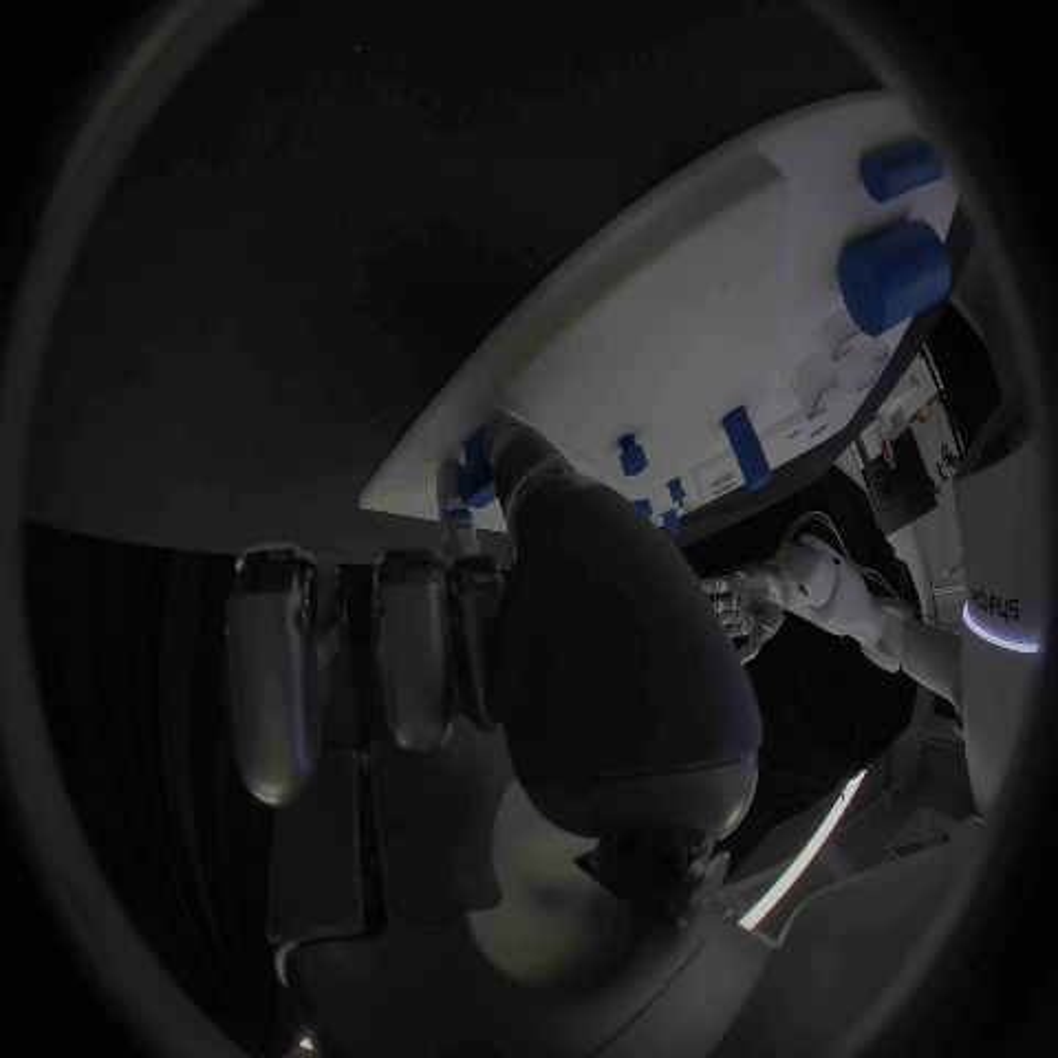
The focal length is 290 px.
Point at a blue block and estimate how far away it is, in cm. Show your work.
Position in the image: (739, 430)
Endpoints: (733, 411), (761, 486)
Size in the image = sqrt((761 - 733)^2 + (486 - 411)^2) = 80 px
Physical size ≈ 3.7 cm
Depth = focal length * physical size / size in the image = 290 * 3.7 / 80 = 13.4 cm
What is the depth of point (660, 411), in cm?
12.8
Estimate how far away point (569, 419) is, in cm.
11.9
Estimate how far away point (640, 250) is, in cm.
6.5
